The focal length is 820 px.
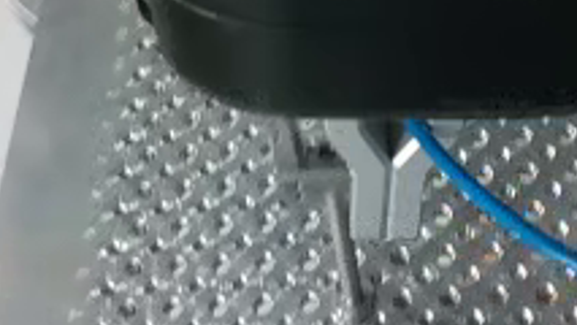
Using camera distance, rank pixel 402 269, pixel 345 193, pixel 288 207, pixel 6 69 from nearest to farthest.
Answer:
pixel 345 193, pixel 402 269, pixel 288 207, pixel 6 69

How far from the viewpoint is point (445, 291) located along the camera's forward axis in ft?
1.14

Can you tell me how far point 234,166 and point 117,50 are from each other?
10.1 cm

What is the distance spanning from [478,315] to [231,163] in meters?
0.14

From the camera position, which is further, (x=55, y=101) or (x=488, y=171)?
(x=55, y=101)

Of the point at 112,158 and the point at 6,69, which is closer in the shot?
the point at 112,158

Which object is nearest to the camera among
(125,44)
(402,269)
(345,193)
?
(345,193)

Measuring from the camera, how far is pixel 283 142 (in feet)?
0.78

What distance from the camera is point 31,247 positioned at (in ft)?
1.27

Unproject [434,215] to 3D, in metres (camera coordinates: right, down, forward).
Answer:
(0.066, 0.024, 0.368)

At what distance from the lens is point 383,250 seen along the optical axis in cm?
36.1

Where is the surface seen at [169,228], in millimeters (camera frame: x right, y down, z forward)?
(-55, 31, 381)

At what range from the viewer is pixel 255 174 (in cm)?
38.9

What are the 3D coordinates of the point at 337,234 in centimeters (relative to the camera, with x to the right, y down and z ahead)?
(1.7, 2.5, 28.6)

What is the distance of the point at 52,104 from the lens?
42.8cm

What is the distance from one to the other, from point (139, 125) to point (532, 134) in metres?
0.19

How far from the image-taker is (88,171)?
0.40 metres

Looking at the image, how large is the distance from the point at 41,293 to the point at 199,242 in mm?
73

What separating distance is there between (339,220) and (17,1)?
0.978 ft

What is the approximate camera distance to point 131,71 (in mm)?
432

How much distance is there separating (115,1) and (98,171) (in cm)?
10.9

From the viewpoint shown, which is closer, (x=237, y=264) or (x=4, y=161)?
(x=237, y=264)

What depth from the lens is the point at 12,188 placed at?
0.40m
